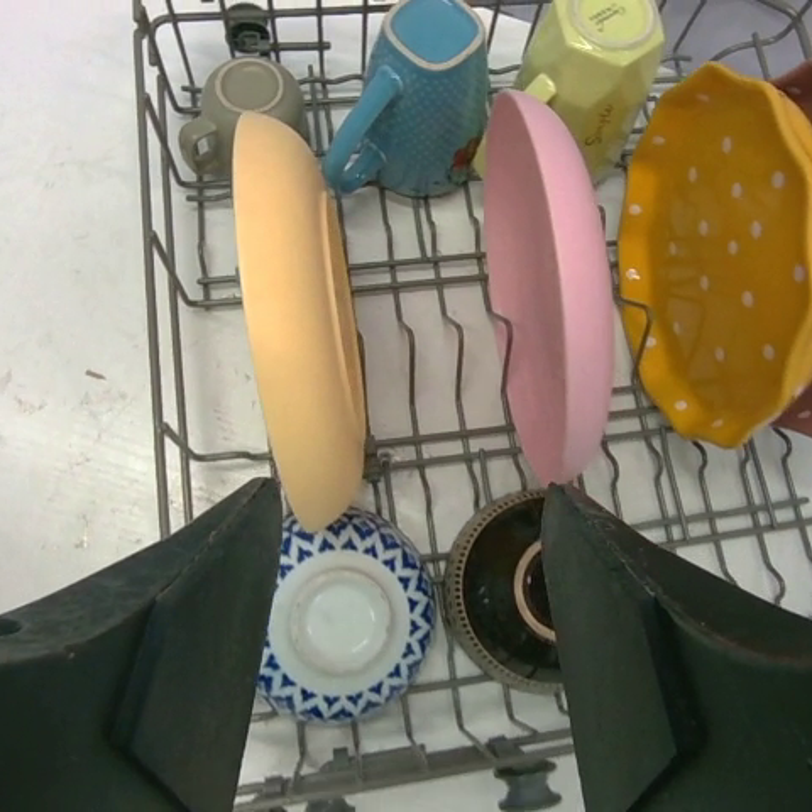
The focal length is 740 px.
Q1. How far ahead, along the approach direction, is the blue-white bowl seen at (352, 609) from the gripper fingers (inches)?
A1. approximately 2.8in

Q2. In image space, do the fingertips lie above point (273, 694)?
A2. yes

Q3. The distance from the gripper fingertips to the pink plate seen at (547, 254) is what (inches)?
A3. approximately 6.7in

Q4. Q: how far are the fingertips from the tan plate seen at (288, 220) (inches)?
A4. approximately 6.4in

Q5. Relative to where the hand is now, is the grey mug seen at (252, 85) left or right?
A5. left

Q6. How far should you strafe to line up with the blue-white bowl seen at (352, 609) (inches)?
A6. left 1.2in

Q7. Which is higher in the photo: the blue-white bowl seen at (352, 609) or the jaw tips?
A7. the jaw tips

